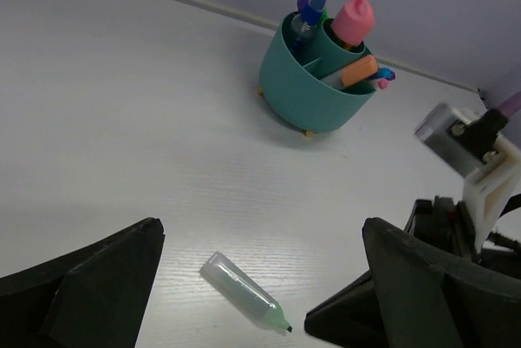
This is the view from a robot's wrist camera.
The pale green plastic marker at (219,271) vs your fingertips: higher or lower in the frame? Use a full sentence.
In the frame, the pale green plastic marker at (219,271) appears lower than the fingertips.
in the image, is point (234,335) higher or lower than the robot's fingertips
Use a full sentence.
In the image, point (234,335) appears lower than the robot's fingertips.
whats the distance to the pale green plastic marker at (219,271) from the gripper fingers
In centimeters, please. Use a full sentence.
From the fingertips, the distance to the pale green plastic marker at (219,271) comes to 18.0 centimeters.
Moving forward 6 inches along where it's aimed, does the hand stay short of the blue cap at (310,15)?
Yes.
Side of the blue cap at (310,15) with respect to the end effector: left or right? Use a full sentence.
The blue cap at (310,15) is positioned to the gripper's right.
